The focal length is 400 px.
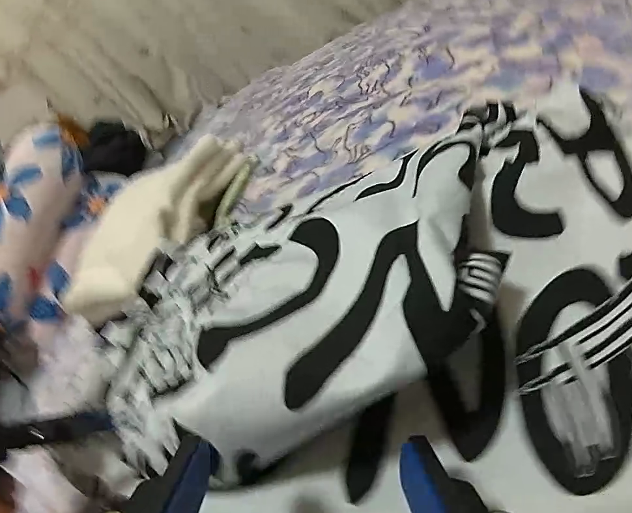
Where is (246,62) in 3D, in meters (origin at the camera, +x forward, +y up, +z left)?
(1.333, 0.726, 0.241)

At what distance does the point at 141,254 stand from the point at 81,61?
1337mm

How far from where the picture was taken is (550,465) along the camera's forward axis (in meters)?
0.113

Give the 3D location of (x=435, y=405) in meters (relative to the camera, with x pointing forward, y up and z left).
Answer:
(0.153, -0.061, -0.051)

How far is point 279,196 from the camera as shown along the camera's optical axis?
473 millimetres

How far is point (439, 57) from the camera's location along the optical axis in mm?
487

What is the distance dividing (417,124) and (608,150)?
0.235 meters

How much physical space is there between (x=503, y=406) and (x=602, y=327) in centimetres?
5.7

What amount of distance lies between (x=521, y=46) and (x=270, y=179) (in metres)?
0.370

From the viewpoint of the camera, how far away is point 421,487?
0.293 feet

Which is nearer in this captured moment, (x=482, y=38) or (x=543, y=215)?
(x=543, y=215)

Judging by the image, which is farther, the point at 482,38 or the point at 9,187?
the point at 9,187

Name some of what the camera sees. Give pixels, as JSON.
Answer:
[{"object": "bed", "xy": [564, 41]}]

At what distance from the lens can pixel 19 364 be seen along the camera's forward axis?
912 millimetres

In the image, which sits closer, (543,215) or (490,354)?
(490,354)

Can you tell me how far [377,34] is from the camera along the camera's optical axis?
2.556 ft

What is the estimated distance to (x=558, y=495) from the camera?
0.103 meters

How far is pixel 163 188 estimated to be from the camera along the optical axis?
1.686 feet
